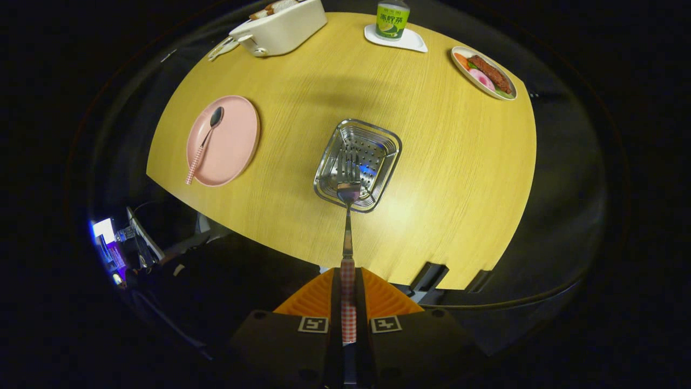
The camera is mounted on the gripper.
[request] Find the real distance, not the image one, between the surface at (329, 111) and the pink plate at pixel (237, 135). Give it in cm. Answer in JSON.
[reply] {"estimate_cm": 19.0}
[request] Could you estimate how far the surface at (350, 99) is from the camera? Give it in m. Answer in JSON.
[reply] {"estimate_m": 0.262}
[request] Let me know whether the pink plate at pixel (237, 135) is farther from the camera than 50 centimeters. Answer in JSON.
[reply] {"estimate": false}
